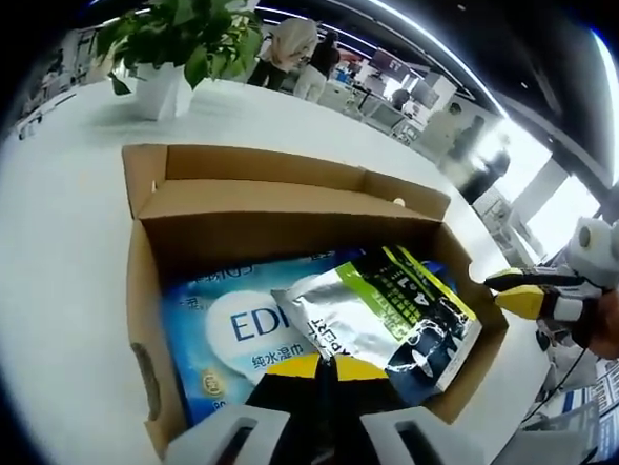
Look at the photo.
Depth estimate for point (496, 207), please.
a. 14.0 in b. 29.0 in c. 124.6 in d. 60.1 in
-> c.
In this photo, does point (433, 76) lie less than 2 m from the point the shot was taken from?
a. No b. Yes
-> a.
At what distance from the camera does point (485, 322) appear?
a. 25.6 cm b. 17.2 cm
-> b.
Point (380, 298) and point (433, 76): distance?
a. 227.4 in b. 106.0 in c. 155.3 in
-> a.
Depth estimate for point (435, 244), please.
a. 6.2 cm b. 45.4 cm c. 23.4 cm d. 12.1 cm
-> c.
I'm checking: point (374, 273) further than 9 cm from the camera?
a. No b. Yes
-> b.
